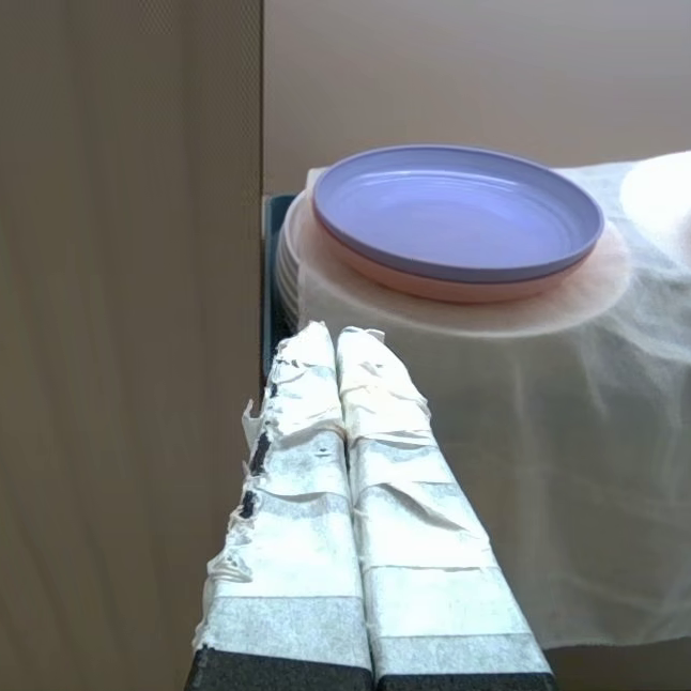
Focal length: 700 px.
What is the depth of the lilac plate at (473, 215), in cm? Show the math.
Physical span ~ 19.4 cm
Opposite edges: (314, 197), (602, 230)
Apparent span = sqrt((602 - 314)**2 + (230 - 197)**2) = 290 px
Depth = focal length * physical span / apparent span = 700 * 19.4 / 290 = 46.8 cm
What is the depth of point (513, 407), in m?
0.424
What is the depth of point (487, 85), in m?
0.634
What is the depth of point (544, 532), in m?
0.466
